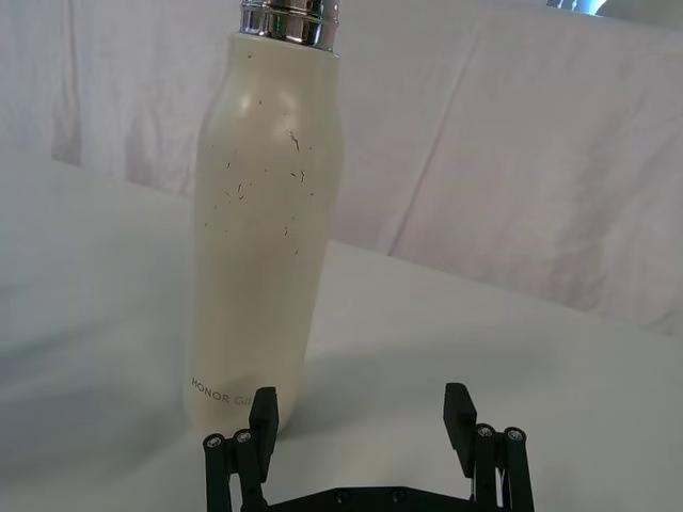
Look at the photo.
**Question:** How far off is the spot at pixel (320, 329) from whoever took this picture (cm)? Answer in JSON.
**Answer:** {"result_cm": 35.4}

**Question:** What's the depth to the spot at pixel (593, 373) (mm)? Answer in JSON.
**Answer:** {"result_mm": 373}

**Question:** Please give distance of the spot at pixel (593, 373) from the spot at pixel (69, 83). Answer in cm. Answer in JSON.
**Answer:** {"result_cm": 77.5}

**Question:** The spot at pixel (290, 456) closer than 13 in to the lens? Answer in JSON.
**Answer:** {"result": true}

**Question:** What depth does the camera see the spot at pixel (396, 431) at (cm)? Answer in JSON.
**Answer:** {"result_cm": 26.6}

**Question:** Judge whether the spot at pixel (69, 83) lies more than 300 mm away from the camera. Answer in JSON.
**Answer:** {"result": true}

